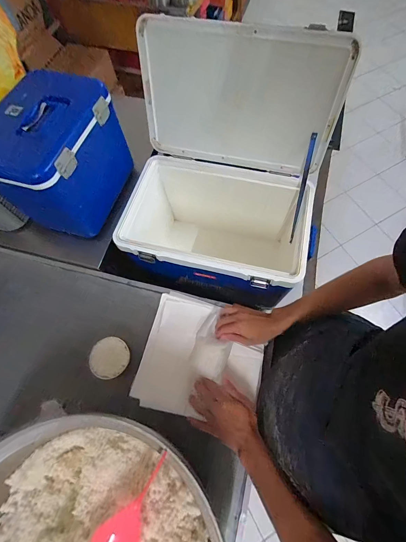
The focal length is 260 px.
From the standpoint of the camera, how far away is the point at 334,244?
60.46 inches

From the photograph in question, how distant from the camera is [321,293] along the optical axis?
0.538 metres

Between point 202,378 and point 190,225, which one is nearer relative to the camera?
point 202,378

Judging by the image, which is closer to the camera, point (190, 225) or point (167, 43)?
point (167, 43)

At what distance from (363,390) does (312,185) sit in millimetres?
532

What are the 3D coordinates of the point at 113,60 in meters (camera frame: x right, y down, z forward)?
(-0.551, -1.311, 1.578)

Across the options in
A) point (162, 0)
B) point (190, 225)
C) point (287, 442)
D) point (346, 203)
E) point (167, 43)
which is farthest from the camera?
point (346, 203)

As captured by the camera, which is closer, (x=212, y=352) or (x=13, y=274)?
(x=212, y=352)

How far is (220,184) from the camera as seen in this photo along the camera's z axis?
0.788 meters

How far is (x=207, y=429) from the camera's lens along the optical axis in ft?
1.867

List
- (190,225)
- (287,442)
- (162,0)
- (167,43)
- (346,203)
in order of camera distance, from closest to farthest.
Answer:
(287,442)
(167,43)
(190,225)
(162,0)
(346,203)

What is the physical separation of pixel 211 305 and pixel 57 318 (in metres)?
0.414

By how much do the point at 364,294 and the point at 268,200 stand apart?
16.65 inches

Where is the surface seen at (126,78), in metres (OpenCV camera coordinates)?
(-0.498, -1.261, 1.668)

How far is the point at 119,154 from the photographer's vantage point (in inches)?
28.91

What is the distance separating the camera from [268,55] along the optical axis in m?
0.556

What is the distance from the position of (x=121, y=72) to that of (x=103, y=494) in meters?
2.050

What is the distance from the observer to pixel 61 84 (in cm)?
59.9

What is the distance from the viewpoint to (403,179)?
1638 millimetres

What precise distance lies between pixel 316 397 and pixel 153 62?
821 mm

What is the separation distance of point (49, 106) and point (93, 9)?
4.334 feet

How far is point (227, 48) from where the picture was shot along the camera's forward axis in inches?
22.43

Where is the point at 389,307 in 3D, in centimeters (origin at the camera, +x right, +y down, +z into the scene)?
(33.6, 6.5, 46.1)
